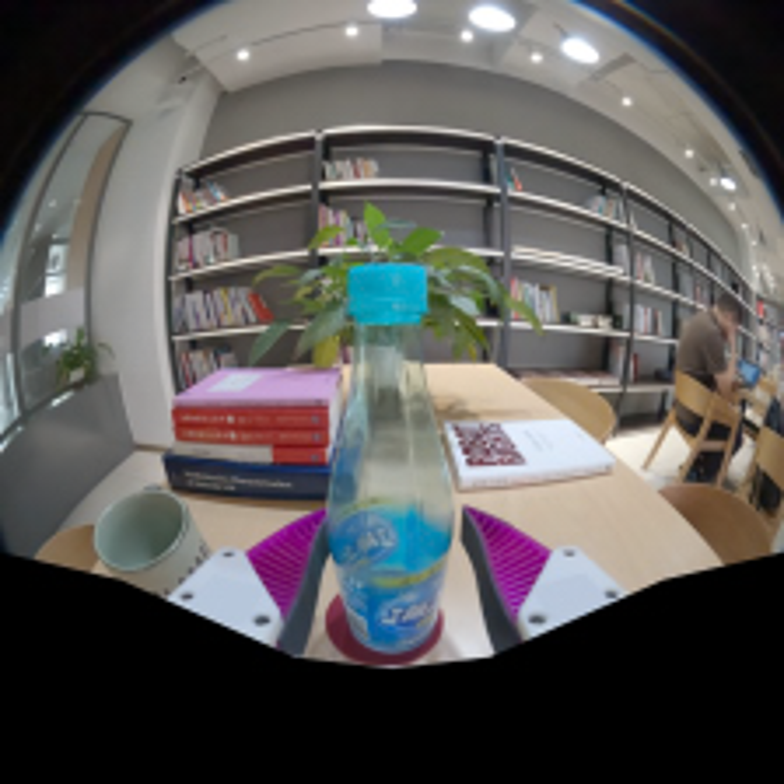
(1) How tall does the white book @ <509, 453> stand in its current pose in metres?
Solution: 0.021 meters
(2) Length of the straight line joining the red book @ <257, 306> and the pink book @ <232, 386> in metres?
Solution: 1.619 meters
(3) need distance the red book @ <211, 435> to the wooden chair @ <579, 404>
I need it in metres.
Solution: 0.884 meters
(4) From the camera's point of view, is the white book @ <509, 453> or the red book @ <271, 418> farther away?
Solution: the white book
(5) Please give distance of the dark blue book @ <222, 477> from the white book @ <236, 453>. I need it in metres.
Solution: 0.038 meters
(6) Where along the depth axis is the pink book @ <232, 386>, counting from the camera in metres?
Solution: 0.352 meters
